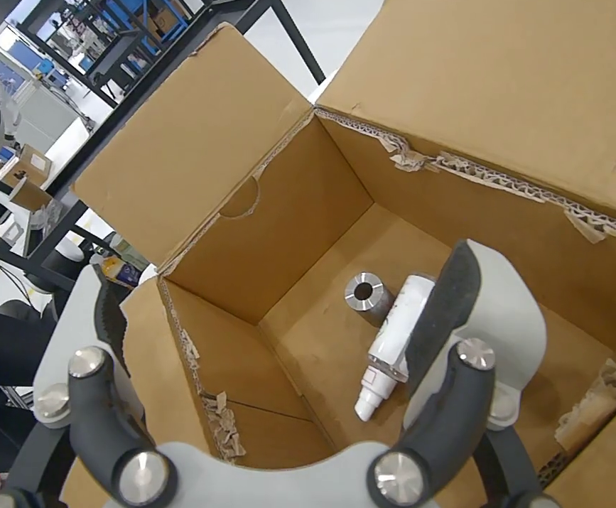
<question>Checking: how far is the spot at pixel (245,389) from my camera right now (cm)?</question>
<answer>The camera is 28.4 centimetres from the spot at pixel (245,389).</answer>
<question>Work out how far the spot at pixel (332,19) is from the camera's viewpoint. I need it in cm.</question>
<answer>Roughly 213.5 centimetres.</answer>
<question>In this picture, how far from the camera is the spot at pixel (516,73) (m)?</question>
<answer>The camera is 0.202 metres from the spot at pixel (516,73).</answer>
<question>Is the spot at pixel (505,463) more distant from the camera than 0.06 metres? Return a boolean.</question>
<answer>True</answer>
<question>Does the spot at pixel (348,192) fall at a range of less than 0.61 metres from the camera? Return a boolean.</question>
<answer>True</answer>
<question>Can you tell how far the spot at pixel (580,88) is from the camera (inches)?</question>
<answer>6.9 inches from the camera.</answer>
